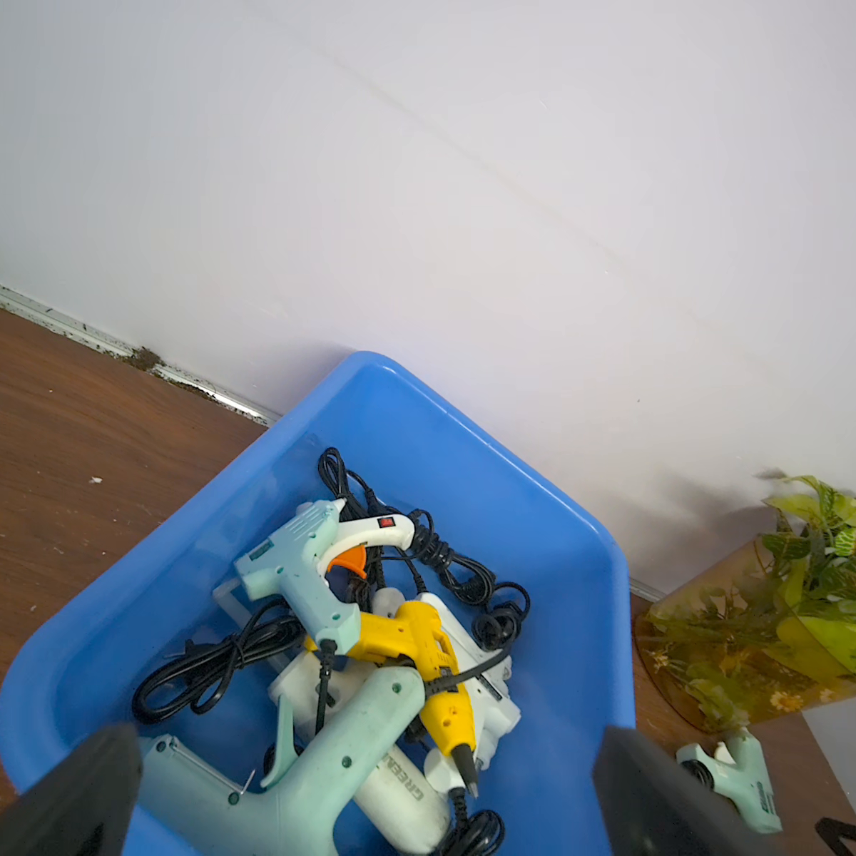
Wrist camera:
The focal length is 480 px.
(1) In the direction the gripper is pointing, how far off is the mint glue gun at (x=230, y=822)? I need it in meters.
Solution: 0.078
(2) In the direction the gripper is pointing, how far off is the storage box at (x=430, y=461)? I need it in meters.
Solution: 0.371
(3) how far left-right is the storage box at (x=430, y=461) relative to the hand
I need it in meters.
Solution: right: 0.074
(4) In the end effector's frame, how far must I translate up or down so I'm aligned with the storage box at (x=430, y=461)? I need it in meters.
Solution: down: 0.131
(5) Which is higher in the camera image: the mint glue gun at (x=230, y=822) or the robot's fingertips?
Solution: the robot's fingertips
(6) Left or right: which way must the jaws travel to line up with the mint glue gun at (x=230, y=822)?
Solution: left
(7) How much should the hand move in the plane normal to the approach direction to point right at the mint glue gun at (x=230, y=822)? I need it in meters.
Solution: left: 0.064; down: 0.173
